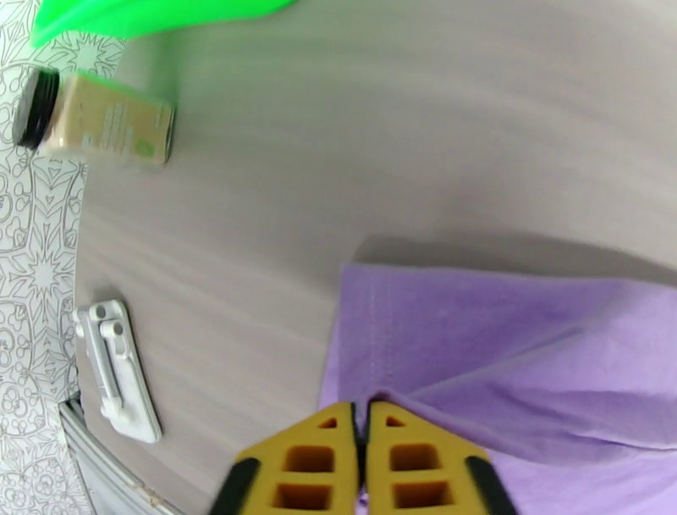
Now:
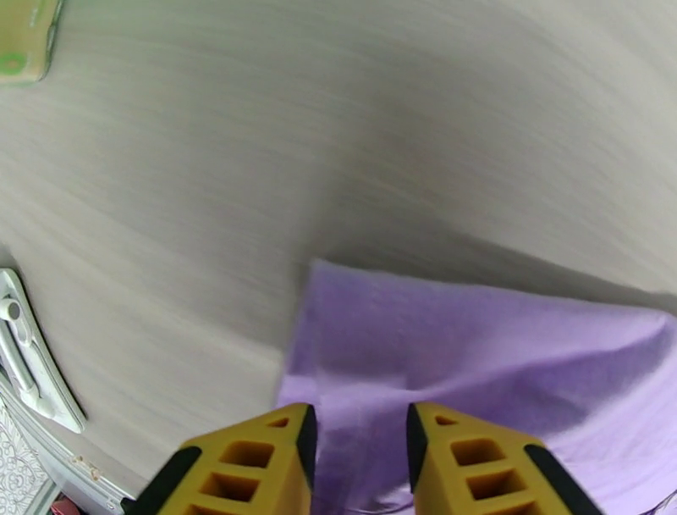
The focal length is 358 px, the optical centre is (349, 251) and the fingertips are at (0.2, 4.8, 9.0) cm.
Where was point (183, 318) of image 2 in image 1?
[264, 322]
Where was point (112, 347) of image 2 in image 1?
[201, 353]
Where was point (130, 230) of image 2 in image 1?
[228, 259]
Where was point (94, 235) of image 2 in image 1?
[199, 265]
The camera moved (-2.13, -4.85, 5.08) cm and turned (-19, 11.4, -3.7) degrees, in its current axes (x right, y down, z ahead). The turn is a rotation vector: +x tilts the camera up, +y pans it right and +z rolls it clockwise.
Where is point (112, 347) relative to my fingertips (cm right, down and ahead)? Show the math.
Match in image 1: (201, 353)
Lens distortion: too large to triangulate
Estimated depth ≈ 11.7 cm
Right of the camera ≈ -9.8 cm
Down from the camera ≈ 4.0 cm
From the fingertips = (right, down, depth) - fingertips = (-9.8, 4.0, 11.7) - (0.2, 4.8, 9.0) = (-10.0, -0.8, 2.7) cm
Would closing now pinch that exact spot? no
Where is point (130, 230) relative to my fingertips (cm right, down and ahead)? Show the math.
Match in image 1: (228, 259)
Lens distortion: small
Corrected for the turn = (228, 259) rotated by (19, -11.4, 3.7) degrees = (135, 119)
Disparity in y = 119 - 230 = -111 px
Pixels from centre = 119 - 251 = -132 px
Depth = (focal length × move down - pixels from centre × move ahead) / disparity = (358 × (-4.85) - (-132) × 5.08) / (-111) = (-1736.3 - (-670.56)) / (-111) = -1065.74 / (-111) = 9.6 cm
Right of the camera ≈ -6.9 cm
Down from the camera ≈ -0.7 cm
From the fingertips = (right, down, depth) - fingertips = (-6.9, -0.7, 9.6) - (0.2, 4.8, 9.0) = (-7.1, -5.5, 0.6) cm
Would closing now pinch that exact spot? no
